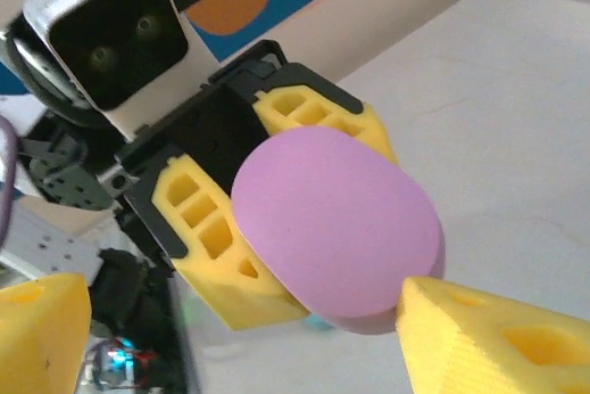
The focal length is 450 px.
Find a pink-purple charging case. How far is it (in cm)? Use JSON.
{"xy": [338, 229], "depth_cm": 10.5}
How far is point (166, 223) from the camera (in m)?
0.139
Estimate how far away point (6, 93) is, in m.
0.700
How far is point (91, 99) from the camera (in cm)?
15.1
